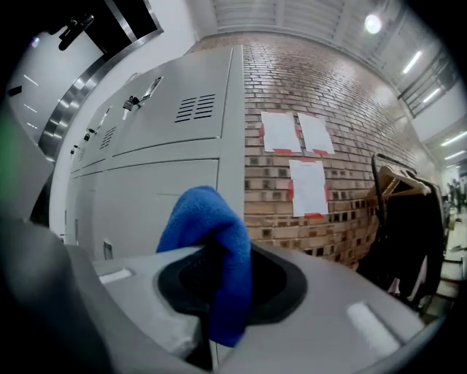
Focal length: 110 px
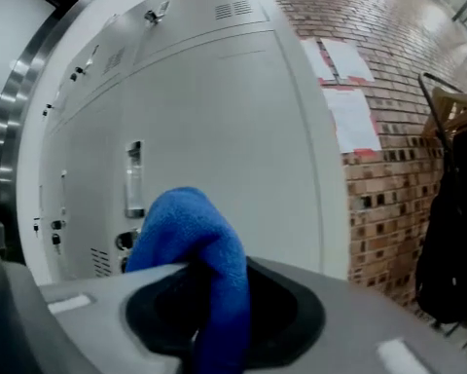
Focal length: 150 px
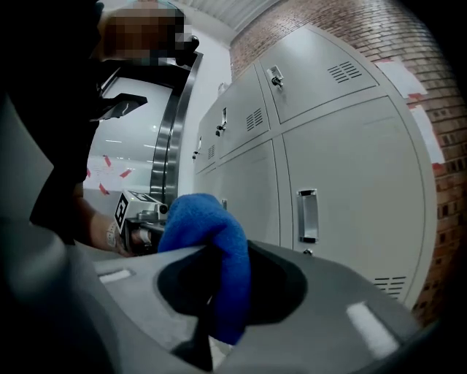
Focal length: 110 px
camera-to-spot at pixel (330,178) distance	7 in
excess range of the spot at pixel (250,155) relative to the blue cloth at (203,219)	10 in
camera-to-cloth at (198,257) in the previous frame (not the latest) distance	3 in
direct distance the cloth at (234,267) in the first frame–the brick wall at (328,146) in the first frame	33 in
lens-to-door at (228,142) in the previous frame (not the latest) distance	6 in
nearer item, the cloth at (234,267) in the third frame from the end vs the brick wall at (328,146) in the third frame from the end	The cloth
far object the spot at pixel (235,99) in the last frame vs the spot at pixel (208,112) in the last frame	The spot at pixel (208,112) in the last frame
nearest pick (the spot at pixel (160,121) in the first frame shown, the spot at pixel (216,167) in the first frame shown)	The spot at pixel (216,167) in the first frame shown
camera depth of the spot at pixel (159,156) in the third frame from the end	6 in
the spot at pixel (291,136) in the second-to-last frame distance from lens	6 in
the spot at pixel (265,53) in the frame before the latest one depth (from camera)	6 in
